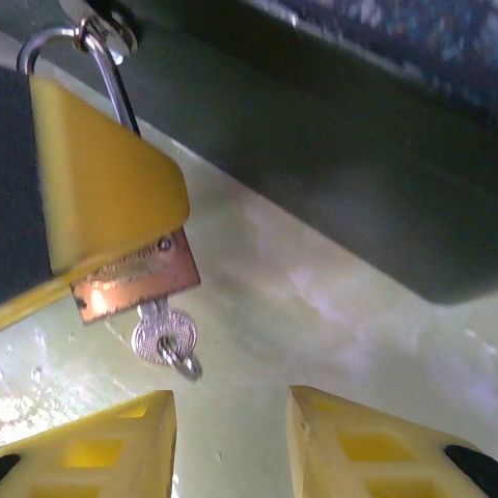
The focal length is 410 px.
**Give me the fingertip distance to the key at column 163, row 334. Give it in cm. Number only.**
2.4

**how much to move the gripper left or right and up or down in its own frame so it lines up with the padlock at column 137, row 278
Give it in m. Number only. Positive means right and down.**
[-0.022, -0.027]

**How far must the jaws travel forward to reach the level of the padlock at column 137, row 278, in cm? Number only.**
1.3

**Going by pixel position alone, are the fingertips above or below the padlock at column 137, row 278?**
below

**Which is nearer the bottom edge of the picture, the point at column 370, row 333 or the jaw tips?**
the jaw tips

